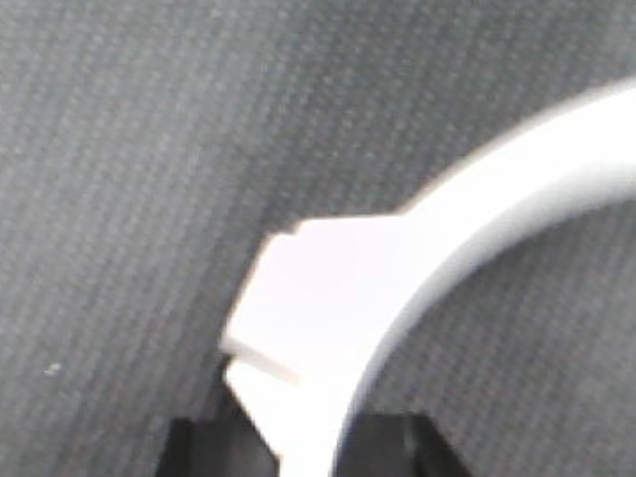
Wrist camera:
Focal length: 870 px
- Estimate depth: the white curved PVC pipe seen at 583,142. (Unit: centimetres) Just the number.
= 11.4
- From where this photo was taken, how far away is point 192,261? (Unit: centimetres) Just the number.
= 14.5
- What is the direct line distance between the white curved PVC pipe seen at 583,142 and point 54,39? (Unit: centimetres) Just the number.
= 8.8
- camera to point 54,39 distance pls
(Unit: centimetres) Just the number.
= 14.7
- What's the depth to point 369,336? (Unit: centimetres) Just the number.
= 10.6
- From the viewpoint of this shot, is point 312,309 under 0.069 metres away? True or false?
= false
